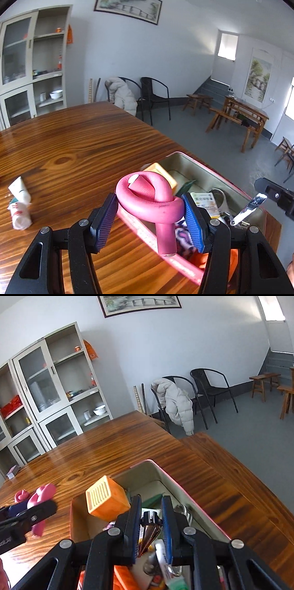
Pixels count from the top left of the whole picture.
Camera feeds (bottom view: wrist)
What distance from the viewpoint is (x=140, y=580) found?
0.14 metres

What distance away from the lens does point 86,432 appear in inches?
32.11

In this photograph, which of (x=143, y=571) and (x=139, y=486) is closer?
(x=143, y=571)

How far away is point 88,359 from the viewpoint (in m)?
1.38

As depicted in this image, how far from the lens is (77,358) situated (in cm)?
157.4

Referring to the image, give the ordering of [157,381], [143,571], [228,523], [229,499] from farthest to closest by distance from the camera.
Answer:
[157,381], [229,499], [228,523], [143,571]

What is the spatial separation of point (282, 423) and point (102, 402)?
240.9cm

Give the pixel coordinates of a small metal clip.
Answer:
(150, 522)

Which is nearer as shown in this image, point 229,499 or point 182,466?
point 229,499

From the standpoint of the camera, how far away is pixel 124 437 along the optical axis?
0.58 metres

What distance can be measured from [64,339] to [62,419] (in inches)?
38.52

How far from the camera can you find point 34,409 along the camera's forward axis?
1.36 m

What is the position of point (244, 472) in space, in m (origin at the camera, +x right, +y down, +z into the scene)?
(0.449, 0.127, 0.631)

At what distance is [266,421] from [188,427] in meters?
1.20

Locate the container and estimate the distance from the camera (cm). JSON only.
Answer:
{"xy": [174, 487], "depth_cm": 23.7}

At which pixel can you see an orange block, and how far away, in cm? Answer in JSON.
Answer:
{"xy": [106, 501], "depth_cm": 22.1}

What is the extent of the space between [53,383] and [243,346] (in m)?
3.32

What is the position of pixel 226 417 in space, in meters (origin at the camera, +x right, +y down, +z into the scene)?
(1.178, -0.405, 2.163)

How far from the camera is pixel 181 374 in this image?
2179 millimetres

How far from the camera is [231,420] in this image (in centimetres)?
205.6
